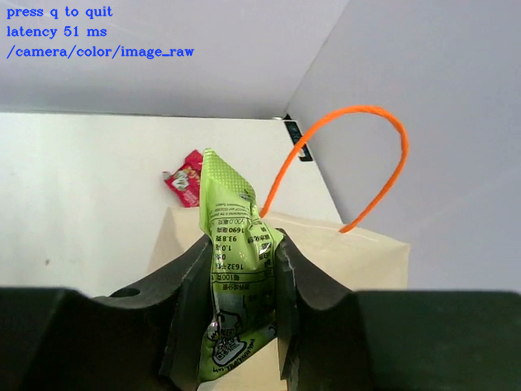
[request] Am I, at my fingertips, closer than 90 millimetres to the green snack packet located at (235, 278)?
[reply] Yes.
